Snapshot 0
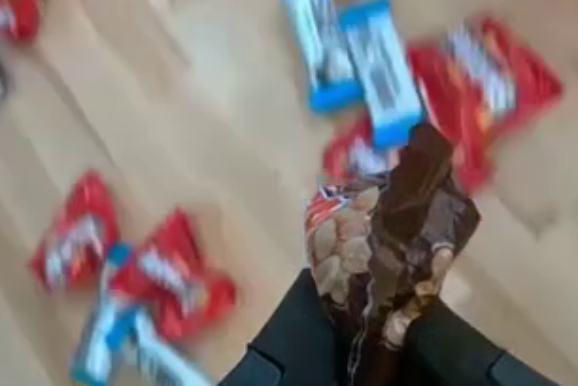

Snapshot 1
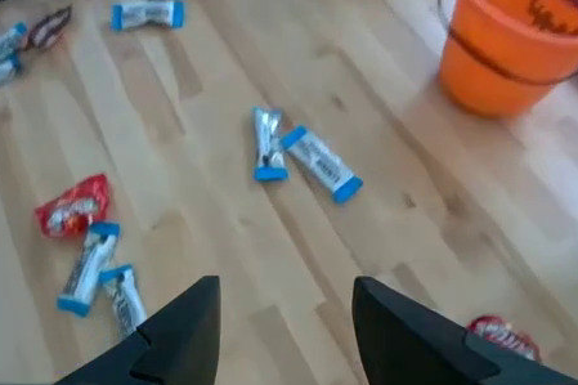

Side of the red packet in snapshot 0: left.
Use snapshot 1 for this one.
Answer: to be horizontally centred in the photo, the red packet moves right.
